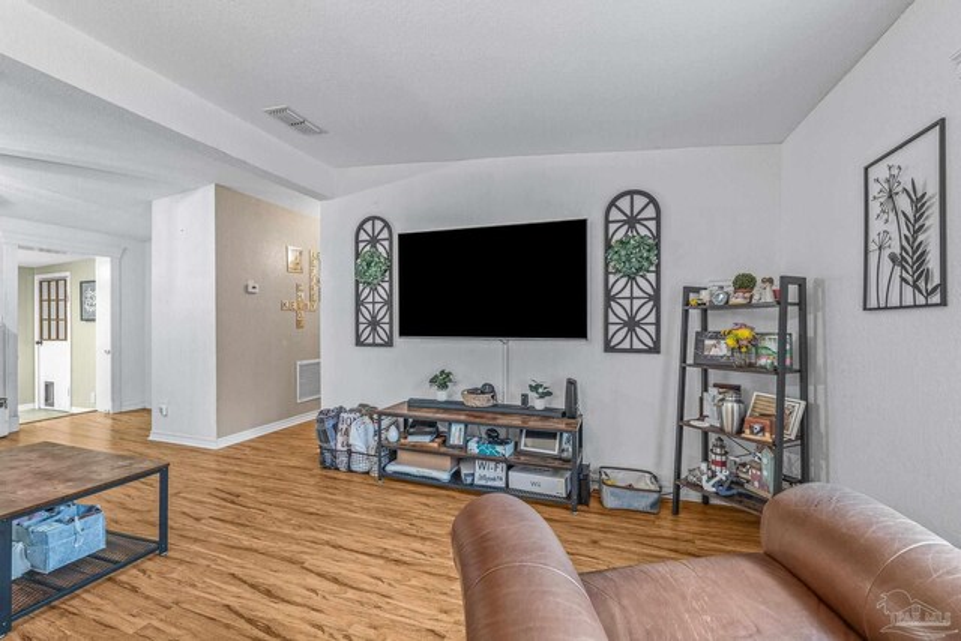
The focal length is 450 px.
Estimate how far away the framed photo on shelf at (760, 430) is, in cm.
241.8
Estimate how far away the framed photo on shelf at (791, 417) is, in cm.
240.6
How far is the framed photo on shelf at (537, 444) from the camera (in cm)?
290.2
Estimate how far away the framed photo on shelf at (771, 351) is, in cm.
240.6
